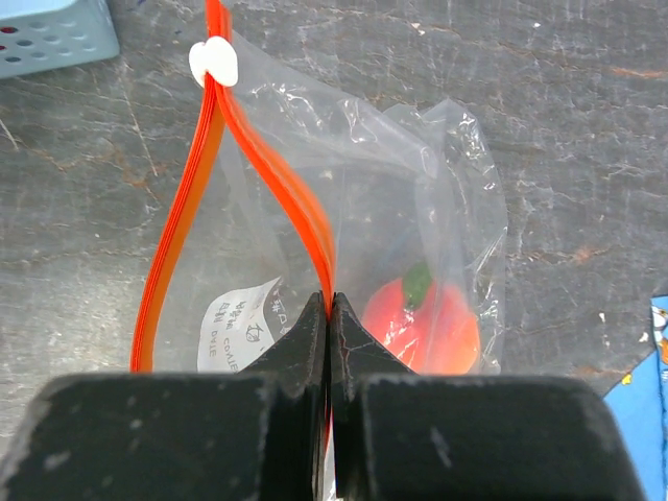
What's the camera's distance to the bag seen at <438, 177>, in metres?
0.320m
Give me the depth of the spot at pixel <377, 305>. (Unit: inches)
12.1in
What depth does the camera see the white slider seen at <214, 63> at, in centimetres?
13.4cm
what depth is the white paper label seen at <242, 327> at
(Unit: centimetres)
28.6cm
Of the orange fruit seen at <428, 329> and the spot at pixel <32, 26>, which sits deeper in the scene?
The orange fruit seen at <428, 329>
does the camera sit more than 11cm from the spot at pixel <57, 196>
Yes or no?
Yes
